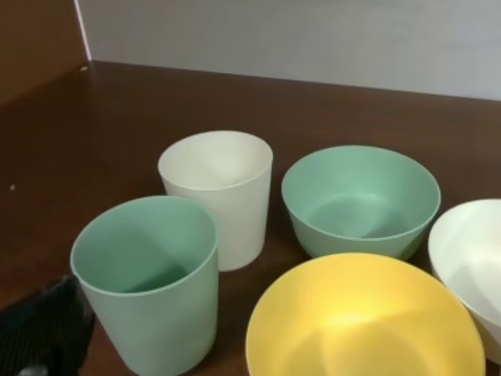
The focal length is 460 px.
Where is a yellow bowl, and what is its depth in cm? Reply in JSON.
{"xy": [360, 326], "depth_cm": 28.7}
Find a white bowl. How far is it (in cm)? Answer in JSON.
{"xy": [498, 240], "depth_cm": 34.1}
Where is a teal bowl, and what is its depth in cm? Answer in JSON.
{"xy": [360, 192], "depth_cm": 40.9}
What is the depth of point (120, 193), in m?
0.423
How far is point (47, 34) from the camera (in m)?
0.653
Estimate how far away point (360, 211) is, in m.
0.395
